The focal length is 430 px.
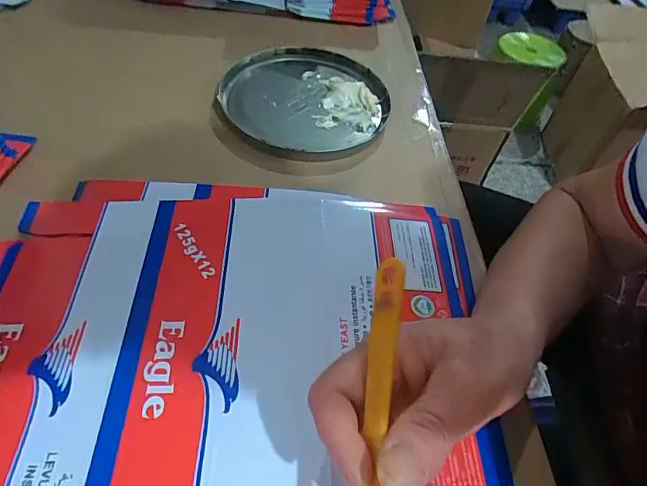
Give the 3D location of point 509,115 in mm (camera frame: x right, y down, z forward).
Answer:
(442, -303, 1027)

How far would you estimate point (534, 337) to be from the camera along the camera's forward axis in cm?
21.8

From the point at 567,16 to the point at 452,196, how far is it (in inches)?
78.88

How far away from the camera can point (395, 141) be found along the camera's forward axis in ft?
1.384

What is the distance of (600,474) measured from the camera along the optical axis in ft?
1.201

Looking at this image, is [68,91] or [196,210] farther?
[68,91]

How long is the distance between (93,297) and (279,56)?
1.094 ft

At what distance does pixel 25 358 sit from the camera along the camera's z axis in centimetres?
23.7

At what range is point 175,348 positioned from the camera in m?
0.243

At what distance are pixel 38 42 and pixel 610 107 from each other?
1.606 m

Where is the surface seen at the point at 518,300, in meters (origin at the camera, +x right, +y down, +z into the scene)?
(0.110, 0.033, 0.244)

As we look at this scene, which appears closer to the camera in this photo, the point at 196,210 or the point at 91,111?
the point at 196,210

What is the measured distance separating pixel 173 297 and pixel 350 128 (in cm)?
24.5

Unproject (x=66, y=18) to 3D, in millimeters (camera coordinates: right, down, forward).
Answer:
(-299, -261, 503)

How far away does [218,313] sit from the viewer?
25.1cm

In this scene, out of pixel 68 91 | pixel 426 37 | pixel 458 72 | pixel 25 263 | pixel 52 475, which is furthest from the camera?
pixel 426 37

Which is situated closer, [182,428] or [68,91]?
[182,428]

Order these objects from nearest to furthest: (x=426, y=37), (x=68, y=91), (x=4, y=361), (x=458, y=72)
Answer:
(x=4, y=361) → (x=68, y=91) → (x=458, y=72) → (x=426, y=37)

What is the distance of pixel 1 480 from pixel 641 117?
1550mm

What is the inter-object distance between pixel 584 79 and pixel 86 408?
70.41 inches

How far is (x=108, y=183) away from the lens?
1.031 ft

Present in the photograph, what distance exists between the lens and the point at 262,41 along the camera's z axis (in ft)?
1.915

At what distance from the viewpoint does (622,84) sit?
1281 mm
